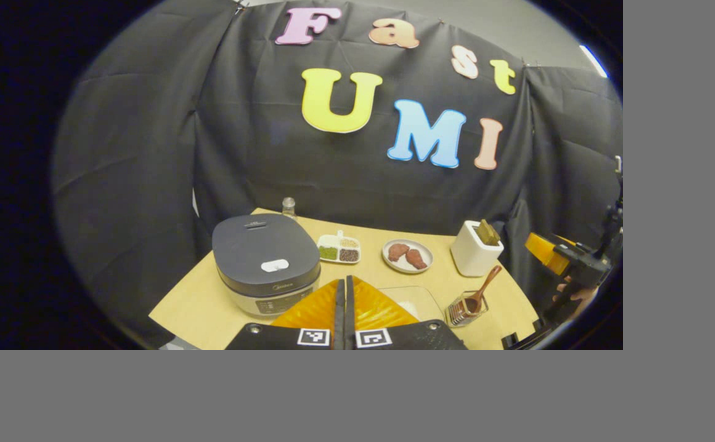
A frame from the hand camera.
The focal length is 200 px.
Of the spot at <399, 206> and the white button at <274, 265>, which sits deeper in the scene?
the spot at <399, 206>
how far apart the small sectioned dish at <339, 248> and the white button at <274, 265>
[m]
approx. 0.405m
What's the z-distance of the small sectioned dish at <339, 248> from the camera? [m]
approx. 0.696m
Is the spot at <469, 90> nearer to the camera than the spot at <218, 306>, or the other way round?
the spot at <218, 306>
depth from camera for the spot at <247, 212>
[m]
approx. 1.034m
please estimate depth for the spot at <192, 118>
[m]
approx. 0.856m
